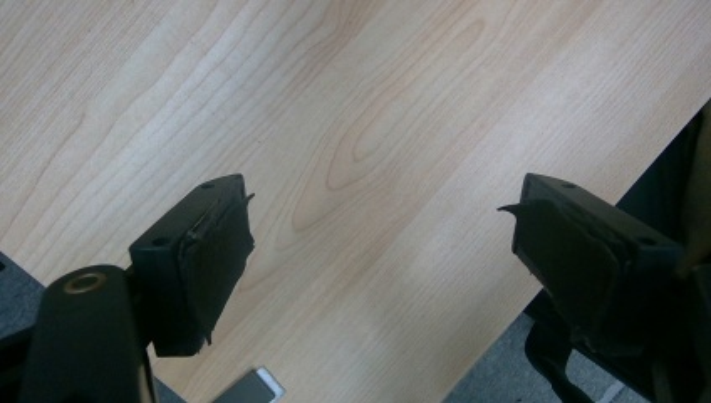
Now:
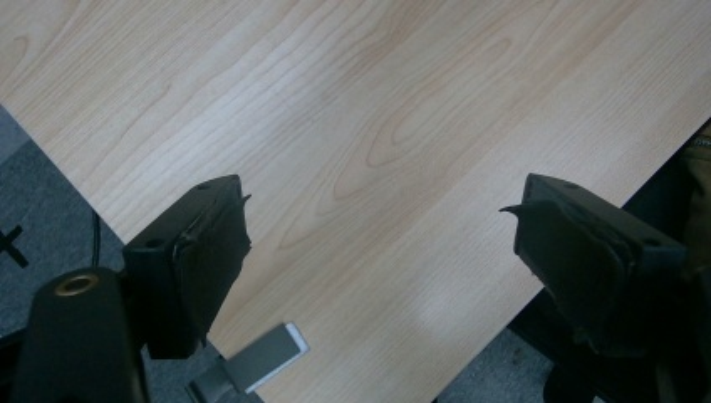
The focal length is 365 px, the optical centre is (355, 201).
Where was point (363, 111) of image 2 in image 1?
[317, 125]
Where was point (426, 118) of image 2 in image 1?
[391, 126]
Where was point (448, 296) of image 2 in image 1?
[428, 322]
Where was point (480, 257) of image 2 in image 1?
[460, 278]
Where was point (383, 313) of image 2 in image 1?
[360, 347]
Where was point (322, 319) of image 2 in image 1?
[296, 360]
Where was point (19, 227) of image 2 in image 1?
out of view
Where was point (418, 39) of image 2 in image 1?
[374, 30]
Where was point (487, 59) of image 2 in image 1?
[457, 48]
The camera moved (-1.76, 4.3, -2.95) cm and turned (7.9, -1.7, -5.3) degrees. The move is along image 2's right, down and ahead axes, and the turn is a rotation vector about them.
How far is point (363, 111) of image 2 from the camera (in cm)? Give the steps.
Same point in image 1: (317, 125)
Lens distortion: small
Without the rotation = (317, 125) rotated by (-7.9, 1.7, 5.3) degrees = (333, 174)
Parallax in y = 174 − 111 = 63 px
Pixels from centre = 174 − 201 = -27 px
Depth = (focal length × move down − pixels from centre × move ahead) ÷ parallax = (365 × 4.3 − (-27) × (-2.95)) ÷ 63 = (1569.5 − 79.65) ÷ 63 = 1489.85 ÷ 63 = 23.6 cm
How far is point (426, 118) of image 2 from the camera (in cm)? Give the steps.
Same point in image 1: (391, 126)
Lens distortion: small
Without the rotation = (391, 126) rotated by (-7.9, 1.7, 5.3) degrees = (406, 181)
Parallax in y = 181 − 118 = 63 px
Pixels from centre = 181 − 201 = -20 px
Depth = (focal length × move down − pixels from centre × move ahead) ÷ parallax = (365 × 4.3 − (-20) × (-2.95)) ÷ 63 = (1569.5 − 59) ÷ 63 = 1510.5 ÷ 63 = 24.0 cm
